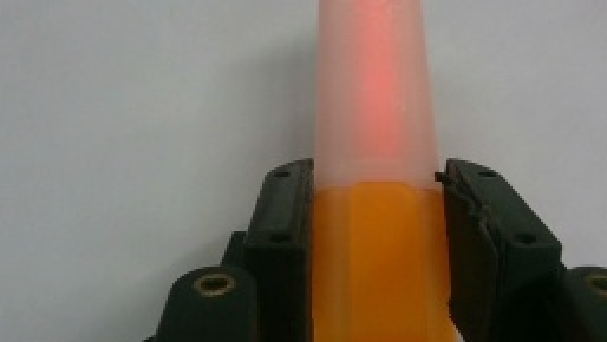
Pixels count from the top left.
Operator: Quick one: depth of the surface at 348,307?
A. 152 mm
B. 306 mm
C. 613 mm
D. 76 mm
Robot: D
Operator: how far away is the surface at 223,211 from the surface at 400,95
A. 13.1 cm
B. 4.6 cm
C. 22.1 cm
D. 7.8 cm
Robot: D
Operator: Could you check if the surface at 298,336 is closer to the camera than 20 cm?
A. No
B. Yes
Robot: B
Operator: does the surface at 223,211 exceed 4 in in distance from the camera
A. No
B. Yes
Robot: B
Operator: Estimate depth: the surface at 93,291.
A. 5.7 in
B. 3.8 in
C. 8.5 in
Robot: A
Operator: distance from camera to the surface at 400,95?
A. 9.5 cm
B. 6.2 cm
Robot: A
